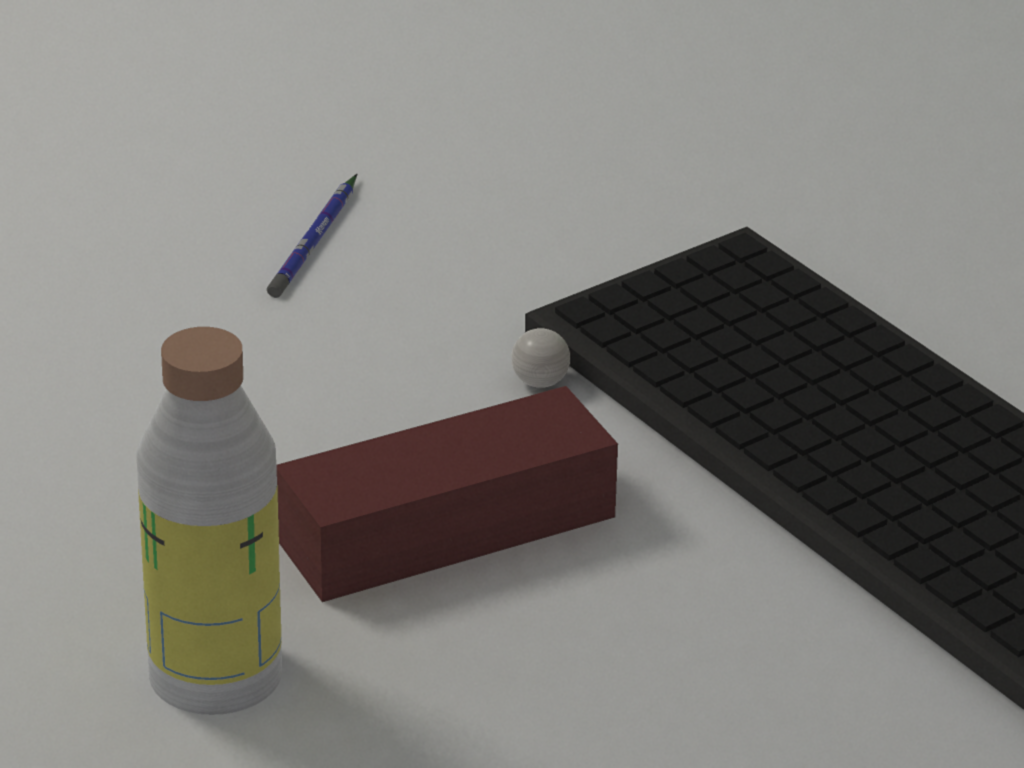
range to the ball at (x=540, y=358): 1.48 m
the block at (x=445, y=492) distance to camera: 1.37 m
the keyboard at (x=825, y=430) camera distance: 1.45 m
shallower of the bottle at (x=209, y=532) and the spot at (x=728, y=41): the bottle at (x=209, y=532)
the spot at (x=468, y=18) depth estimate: 1.78 m
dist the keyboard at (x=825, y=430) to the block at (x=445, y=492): 0.18 m
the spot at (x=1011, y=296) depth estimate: 1.57 m
